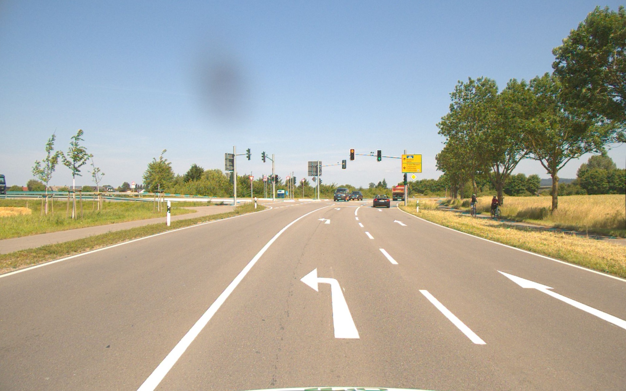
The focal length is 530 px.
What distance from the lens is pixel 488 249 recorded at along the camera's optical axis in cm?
1469

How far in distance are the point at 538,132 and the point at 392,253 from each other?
2448 cm

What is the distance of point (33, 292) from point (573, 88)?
998 inches

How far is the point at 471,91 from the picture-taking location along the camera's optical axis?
5171 centimetres

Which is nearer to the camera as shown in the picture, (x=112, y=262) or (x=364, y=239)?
(x=112, y=262)

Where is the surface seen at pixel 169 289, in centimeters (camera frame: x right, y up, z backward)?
(-230, -143, -813)

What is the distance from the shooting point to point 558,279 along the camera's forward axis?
967 cm

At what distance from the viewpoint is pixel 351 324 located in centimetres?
614

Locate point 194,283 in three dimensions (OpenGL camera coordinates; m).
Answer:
(-2.03, -1.43, -8.61)

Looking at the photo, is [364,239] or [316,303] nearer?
[316,303]

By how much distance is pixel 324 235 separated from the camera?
18286 mm

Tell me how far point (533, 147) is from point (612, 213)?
8345mm

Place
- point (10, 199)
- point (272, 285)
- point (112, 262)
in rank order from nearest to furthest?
point (272, 285)
point (112, 262)
point (10, 199)

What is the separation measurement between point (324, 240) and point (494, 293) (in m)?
8.50

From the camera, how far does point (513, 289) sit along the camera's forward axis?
842cm

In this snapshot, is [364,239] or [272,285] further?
[364,239]

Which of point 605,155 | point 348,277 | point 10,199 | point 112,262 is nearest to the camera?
point 348,277

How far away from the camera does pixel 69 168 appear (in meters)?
29.0

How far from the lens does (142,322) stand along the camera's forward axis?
6.18 m

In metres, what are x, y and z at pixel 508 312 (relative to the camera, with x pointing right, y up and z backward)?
(2.46, -1.49, -6.82)

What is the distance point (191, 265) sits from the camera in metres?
10.6

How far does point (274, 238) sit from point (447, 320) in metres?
10.8

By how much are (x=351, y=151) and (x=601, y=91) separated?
3872 cm
